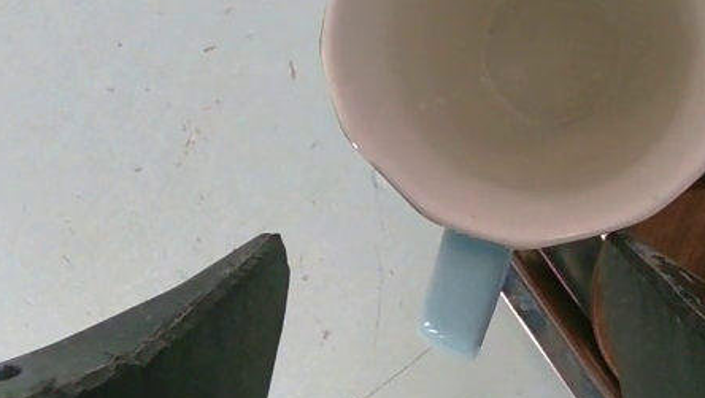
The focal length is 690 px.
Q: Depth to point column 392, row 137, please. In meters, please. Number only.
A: 0.140
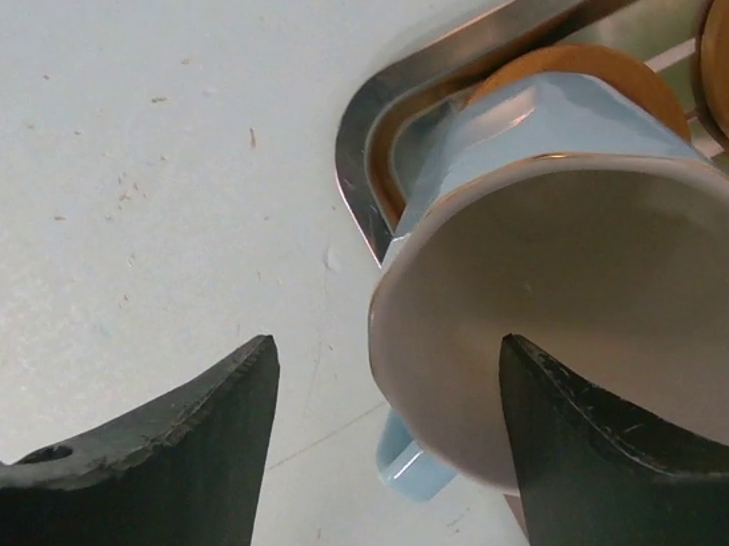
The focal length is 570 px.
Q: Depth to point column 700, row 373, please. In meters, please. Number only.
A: 0.125
